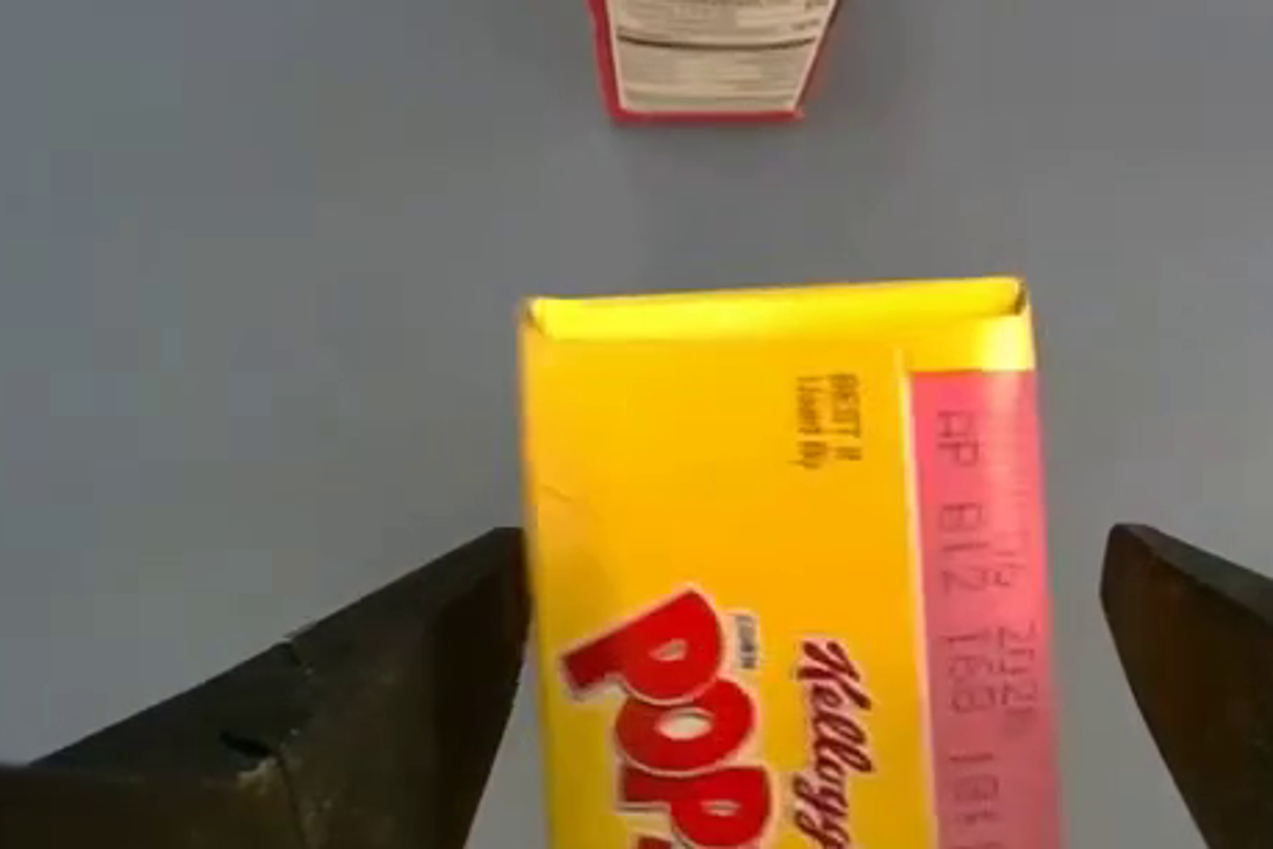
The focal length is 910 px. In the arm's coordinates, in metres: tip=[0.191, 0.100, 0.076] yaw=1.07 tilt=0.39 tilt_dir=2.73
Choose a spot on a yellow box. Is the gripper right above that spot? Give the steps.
Yellow box: at (775, 620)
Where the gripper would land: (835, 582)
Gap right in the image ≈ -0.008 m
Gap up in the image ≈ 0.002 m
Image right, in the arm's axes = (cos(yaw), sin(yaw)) = (cos(1.07), sin(1.07)) = (0.480, 0.877)
Image up, in the arm's axes = (-sin(yaw), cos(yaw)) = (-0.877, 0.480)
Move = gap right × image right + gap up × image up = -0.008 × (0.480, 0.877) + 0.002 × (-0.877, 0.480) = (-0.006, -0.006) m
New position = tip + move = (0.191, 0.100) + (-0.006, -0.006) = (0.185, 0.094) m
Distance to move = √((-0.006)² + (-0.006)²) = 0.008 m
Lined up (within 0.02 m)? 0.008 < 0.02, so yes
